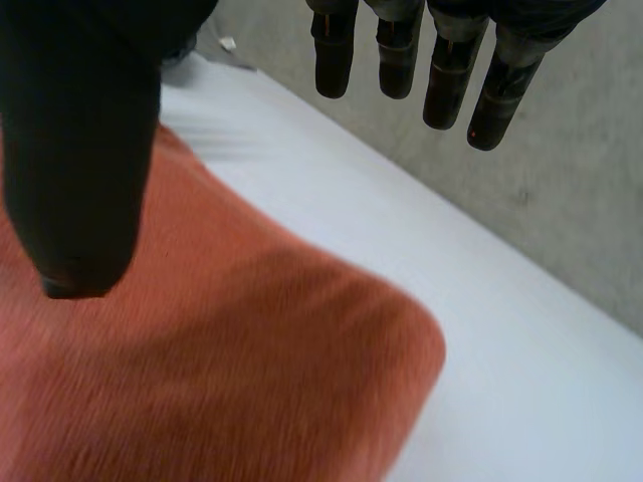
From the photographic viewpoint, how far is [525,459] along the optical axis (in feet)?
0.782

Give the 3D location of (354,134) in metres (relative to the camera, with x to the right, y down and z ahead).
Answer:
(0.067, -0.193, 0.739)

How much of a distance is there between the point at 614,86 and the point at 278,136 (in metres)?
0.445

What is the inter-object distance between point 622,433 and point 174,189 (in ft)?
1.303

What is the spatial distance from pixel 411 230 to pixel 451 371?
0.699 ft

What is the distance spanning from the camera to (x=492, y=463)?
224 millimetres

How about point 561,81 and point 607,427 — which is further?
point 561,81

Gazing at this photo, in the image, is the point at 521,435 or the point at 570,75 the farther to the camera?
the point at 570,75

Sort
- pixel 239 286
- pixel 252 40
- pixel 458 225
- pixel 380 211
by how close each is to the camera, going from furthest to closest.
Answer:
pixel 252 40 > pixel 458 225 > pixel 380 211 > pixel 239 286

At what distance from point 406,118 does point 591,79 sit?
26.4 cm

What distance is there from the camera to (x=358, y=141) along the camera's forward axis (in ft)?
2.356

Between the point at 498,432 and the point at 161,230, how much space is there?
0.248 meters

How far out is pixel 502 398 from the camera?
277 mm

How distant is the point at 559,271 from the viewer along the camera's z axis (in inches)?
23.18

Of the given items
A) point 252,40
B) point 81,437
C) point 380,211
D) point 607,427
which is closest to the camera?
point 81,437

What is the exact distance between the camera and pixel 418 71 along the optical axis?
2.133 feet

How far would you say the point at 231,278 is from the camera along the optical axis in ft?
0.790

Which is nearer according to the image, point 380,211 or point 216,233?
point 216,233

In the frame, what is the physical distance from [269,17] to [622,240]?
2.399 ft

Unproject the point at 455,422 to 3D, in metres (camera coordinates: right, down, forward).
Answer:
(0.083, 0.112, 0.238)

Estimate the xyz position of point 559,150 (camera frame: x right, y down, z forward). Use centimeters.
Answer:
(34.5, -12.5, 56.1)

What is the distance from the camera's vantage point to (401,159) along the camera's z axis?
69.6cm

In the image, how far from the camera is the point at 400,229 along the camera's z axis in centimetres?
45.0
